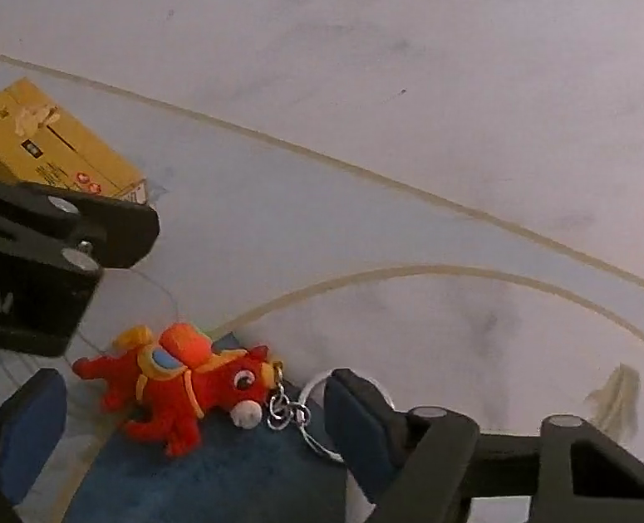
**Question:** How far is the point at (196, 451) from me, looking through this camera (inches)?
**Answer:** 6.6

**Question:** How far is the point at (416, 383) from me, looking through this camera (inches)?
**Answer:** 7.5

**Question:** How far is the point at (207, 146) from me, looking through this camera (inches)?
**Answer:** 9.2

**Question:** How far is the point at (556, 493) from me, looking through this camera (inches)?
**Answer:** 2.8

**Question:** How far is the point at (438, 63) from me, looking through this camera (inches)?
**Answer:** 11.1

